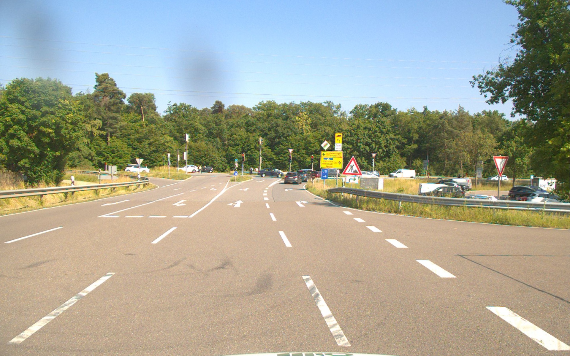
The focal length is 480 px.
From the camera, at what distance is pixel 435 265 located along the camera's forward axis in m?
8.26

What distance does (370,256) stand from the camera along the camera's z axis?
9.05 metres

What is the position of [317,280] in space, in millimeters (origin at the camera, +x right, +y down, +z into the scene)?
(402, 1466, 6971)

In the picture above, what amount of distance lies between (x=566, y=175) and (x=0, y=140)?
41069 mm

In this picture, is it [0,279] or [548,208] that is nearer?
[0,279]

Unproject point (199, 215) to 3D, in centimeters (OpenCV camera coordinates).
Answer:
(-331, 142, 1755)

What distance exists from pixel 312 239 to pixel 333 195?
56.1 feet

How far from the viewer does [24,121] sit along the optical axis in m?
38.8

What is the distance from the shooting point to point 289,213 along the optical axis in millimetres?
18705

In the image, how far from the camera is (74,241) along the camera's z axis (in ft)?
34.8

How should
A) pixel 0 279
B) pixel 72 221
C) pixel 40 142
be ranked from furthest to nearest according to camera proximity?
pixel 40 142 > pixel 72 221 > pixel 0 279

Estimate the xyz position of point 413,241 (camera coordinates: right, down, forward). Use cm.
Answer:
(293, 148, 1129)

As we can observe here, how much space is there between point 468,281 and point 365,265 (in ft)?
5.73

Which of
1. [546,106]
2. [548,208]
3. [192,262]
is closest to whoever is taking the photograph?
[192,262]

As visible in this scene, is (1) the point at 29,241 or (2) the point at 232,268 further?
(1) the point at 29,241

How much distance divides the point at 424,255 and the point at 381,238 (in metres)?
2.20

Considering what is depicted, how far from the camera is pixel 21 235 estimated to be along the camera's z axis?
11737 mm

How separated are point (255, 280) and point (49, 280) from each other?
9.70 feet

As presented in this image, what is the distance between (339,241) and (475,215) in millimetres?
8273

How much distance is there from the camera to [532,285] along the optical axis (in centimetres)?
682

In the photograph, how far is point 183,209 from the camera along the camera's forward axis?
2020 centimetres

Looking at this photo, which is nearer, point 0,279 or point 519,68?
point 0,279

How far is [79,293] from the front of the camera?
19.8 feet
